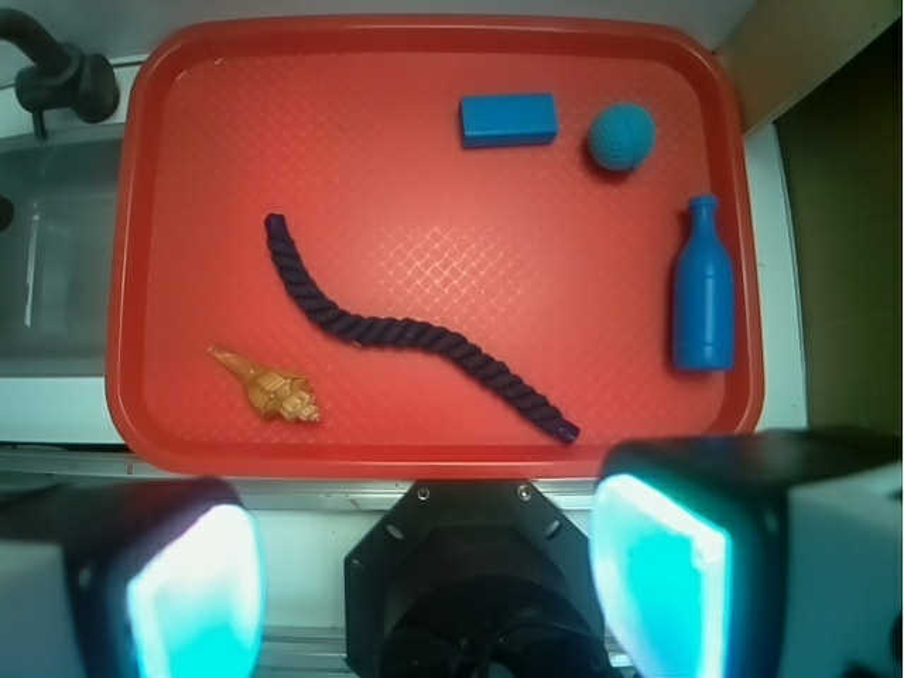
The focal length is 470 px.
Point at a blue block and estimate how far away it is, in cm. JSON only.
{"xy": [509, 120], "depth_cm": 29.0}
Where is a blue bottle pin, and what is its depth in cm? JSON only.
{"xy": [702, 290], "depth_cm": 27.5}
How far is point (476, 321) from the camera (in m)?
0.295
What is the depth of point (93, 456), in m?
0.295
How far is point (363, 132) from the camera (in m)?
0.305
